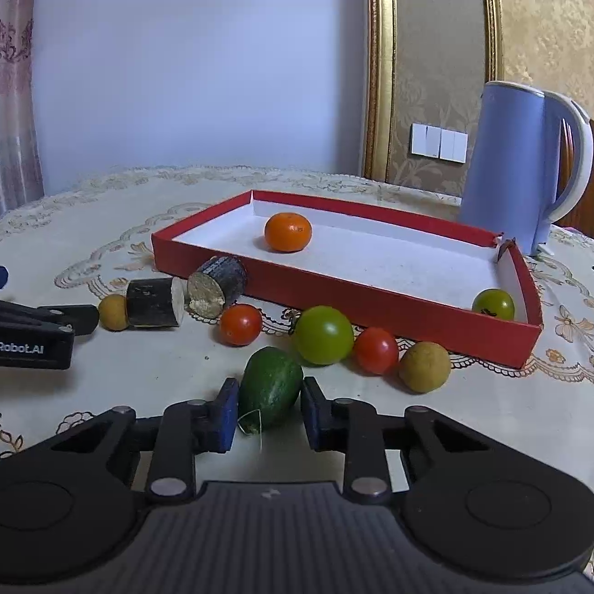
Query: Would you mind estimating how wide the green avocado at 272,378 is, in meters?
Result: 0.024 meters
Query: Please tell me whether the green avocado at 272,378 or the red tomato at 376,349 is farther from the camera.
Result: the red tomato
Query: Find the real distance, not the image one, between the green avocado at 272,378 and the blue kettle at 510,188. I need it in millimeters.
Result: 414 millimeters
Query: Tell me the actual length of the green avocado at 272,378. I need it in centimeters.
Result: 3.7 centimeters
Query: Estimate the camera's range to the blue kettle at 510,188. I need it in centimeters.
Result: 34.2 centimeters
